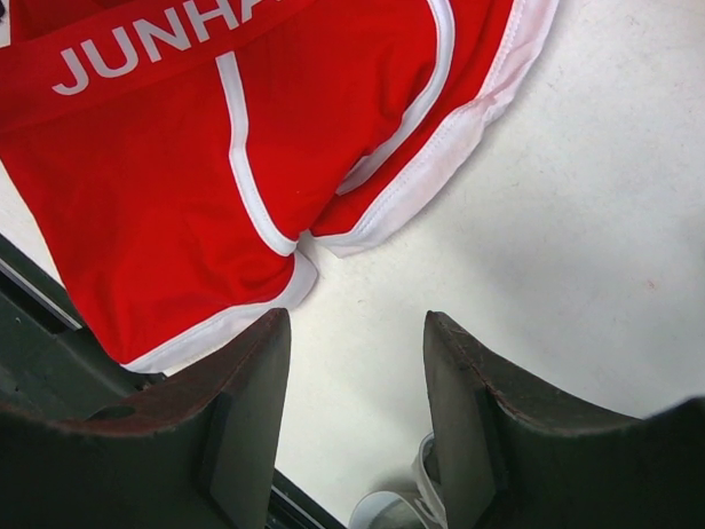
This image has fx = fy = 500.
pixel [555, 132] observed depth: 22.2 cm
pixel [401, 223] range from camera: 24.0 cm
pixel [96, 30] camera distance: 22.0 cm
